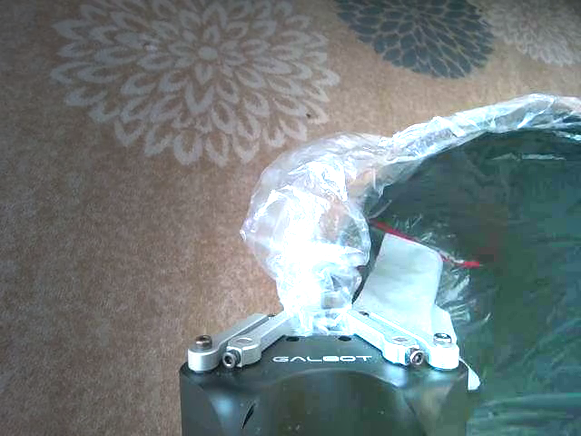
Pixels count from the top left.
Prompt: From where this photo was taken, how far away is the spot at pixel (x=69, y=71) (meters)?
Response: 0.52 m.

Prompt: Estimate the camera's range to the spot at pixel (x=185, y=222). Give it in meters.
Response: 0.46 m.

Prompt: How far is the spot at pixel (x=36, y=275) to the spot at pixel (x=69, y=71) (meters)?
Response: 0.31 m.

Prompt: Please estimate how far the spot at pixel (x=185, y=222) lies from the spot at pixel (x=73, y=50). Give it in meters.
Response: 0.33 m.

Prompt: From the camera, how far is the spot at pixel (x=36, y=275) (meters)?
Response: 0.40 m.

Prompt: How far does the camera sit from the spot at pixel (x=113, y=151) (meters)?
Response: 0.48 m.

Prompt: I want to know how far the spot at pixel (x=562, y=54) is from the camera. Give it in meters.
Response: 0.83 m.

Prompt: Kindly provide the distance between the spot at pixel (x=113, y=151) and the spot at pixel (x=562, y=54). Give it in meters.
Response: 0.98 m.

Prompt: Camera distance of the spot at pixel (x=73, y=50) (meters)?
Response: 0.53 m.

